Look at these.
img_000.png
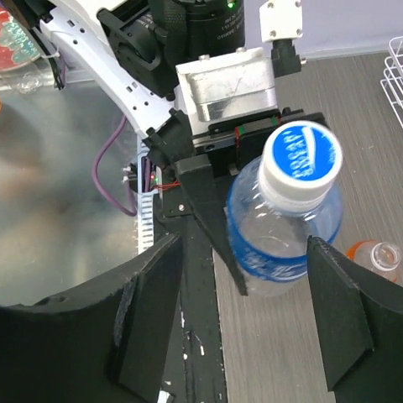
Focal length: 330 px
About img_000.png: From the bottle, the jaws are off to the left as seen in the photo.
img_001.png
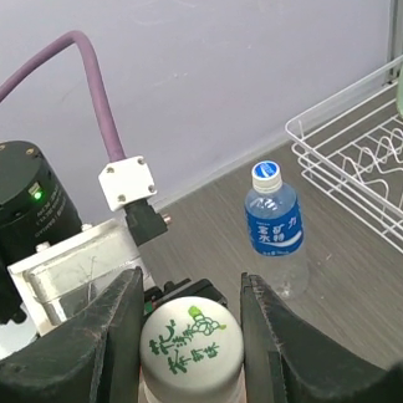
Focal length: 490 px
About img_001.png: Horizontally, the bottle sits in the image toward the right.
